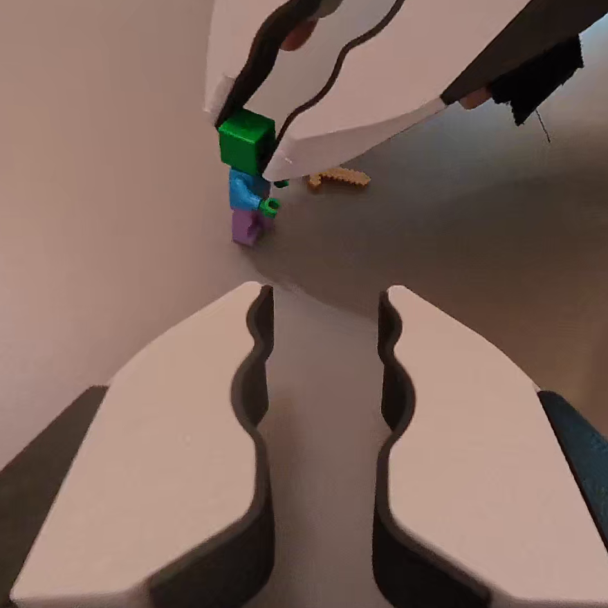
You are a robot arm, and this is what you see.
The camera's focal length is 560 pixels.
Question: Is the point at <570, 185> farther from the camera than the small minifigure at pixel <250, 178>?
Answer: Yes

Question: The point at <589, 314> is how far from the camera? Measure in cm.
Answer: 21.9 cm

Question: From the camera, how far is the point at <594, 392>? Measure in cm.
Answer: 20.2 cm

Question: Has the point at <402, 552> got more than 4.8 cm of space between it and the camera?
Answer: Yes

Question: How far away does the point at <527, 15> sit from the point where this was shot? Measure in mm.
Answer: 125 mm

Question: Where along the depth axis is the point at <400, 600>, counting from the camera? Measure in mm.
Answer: 72 mm

